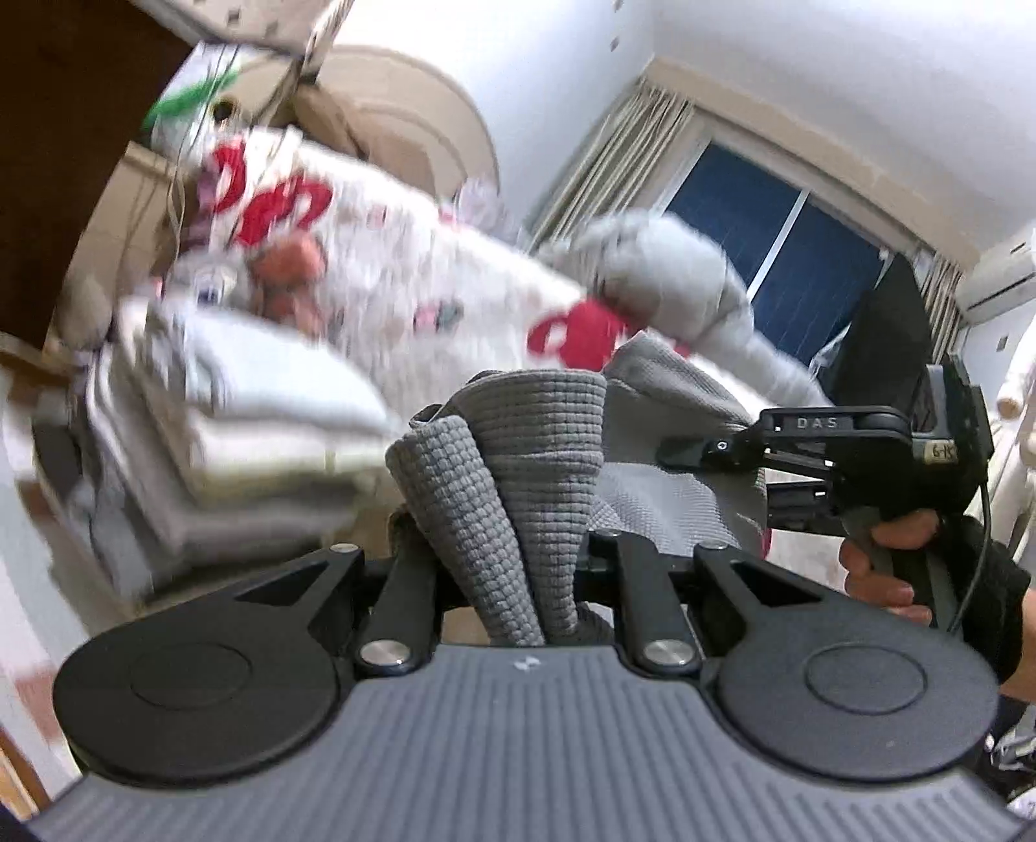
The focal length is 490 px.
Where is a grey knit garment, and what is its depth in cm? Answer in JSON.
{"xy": [437, 466], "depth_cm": 9.0}
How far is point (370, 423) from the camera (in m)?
0.438
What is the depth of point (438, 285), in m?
0.714
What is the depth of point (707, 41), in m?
2.087
